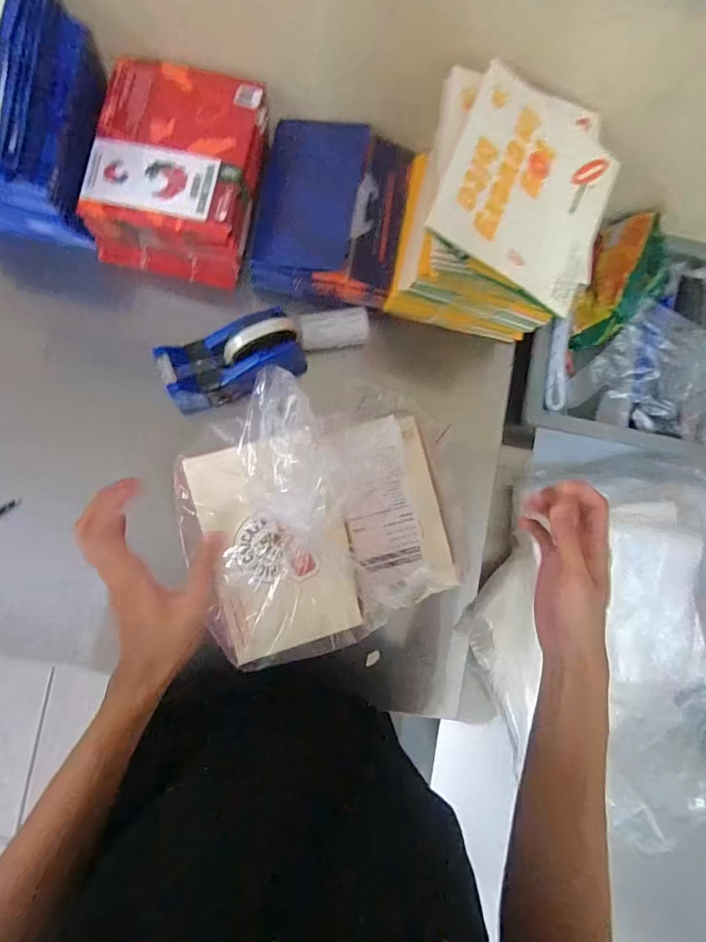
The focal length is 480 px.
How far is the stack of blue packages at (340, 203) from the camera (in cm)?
56.6
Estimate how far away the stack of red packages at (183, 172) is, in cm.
53.5
